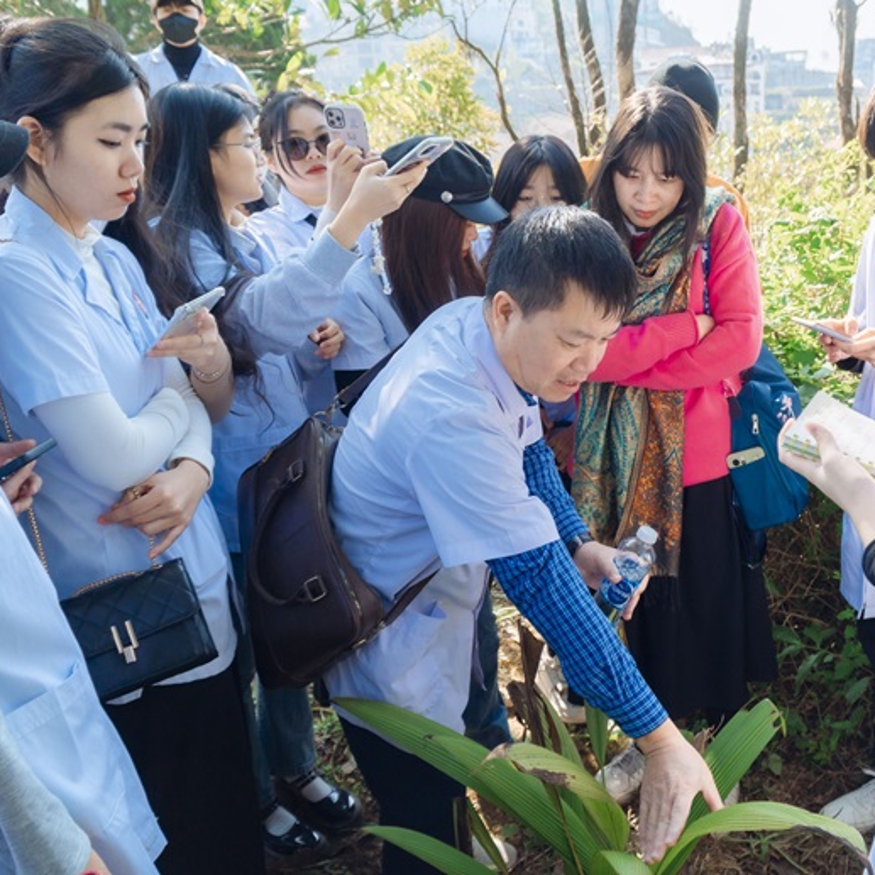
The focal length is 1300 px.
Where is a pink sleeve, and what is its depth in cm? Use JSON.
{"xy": [716, 344], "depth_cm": 212.7}
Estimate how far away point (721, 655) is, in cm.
226.9
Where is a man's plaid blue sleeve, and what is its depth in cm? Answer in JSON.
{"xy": [579, 637], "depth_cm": 157.4}
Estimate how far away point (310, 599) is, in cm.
163.0
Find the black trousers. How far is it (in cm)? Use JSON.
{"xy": [197, 774], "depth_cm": 172.1}
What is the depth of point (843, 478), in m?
1.46
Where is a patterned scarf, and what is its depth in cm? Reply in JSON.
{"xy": [640, 417], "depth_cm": 217.5}
